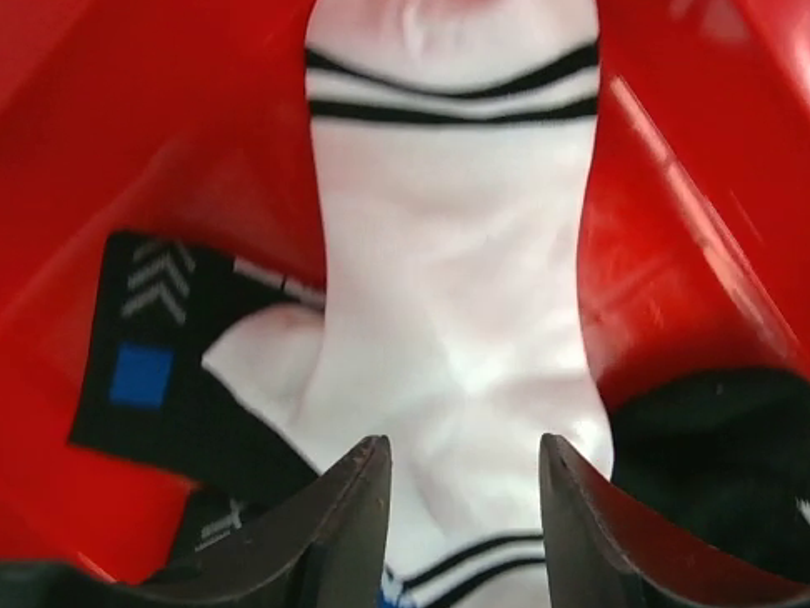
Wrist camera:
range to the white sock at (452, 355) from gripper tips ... 5cm
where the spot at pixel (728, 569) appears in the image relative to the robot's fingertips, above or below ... below
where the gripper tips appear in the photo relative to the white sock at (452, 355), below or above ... below
